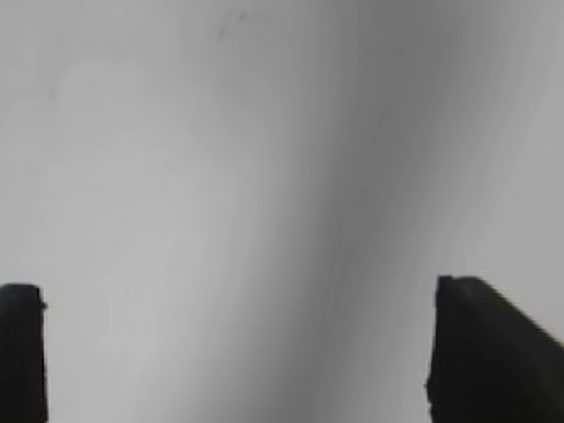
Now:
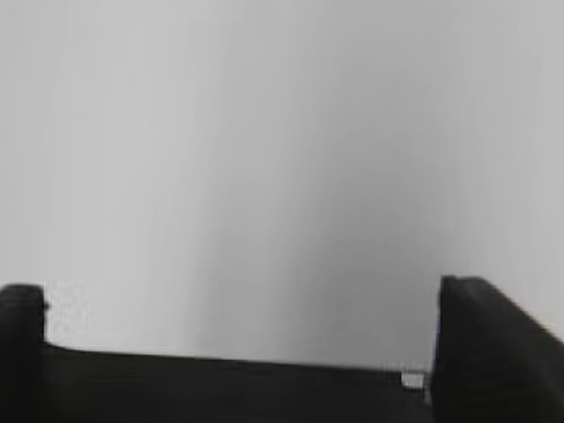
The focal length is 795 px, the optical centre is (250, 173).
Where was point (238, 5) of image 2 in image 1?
[152, 225]
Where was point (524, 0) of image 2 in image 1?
[441, 257]
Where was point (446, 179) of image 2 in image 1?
[329, 420]
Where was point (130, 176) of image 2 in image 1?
hidden
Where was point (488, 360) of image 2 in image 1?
on the gripper
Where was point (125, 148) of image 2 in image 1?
hidden
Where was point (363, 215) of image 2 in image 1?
out of view
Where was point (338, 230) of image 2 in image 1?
out of view
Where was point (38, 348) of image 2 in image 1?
on the gripper
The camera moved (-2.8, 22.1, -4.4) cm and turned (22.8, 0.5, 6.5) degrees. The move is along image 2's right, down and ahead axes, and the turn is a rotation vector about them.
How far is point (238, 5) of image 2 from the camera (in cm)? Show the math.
In image 1: (152, 225)
Lens distortion: small
Without the rotation = (152, 225) rotated by (-22.8, -0.5, -6.5) degrees = (160, 583)
Shift in y = 583 - 5 = 578 px
Pixels from centre = 583 - 173 = 410 px
Depth = (focal length * move down - pixels from centre * move ahead) / shift = (795 * 22.1 - 410 * (-4.4)) / 578 = (17569.5 - (-1804)) / 578 = 19373.5 / 578 = 33.5 cm
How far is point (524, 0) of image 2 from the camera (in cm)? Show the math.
In image 1: (441, 257)
Lens distortion: small
Without the rotation = (441, 257) rotated by (-22.8, -0.5, -6.5) degrees = (487, 583)
Shift in y = 583 - 0 = 583 px
Pixels from centre = 583 - 173 = 410 px
Depth = (focal length * move down - pixels from centre * move ahead) / shift = (795 * 22.1 - 410 * (-4.4)) / 583 = (17569.5 - (-1804)) / 583 = 19373.5 / 583 = 33.2 cm
